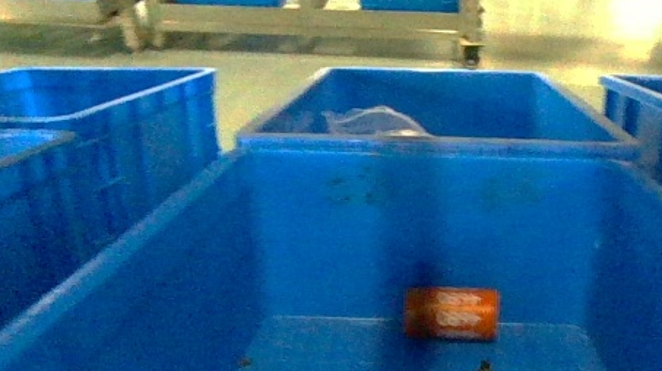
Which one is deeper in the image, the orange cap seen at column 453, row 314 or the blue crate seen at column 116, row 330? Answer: The orange cap sits farther back.
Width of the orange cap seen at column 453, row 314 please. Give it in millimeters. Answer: I'd estimate 43 millimeters.
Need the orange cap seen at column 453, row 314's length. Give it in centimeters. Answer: I'd put the orange cap seen at column 453, row 314 at 7.8 centimeters.
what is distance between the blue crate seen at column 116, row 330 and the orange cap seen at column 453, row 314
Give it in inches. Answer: My estimate is 10.5 inches.
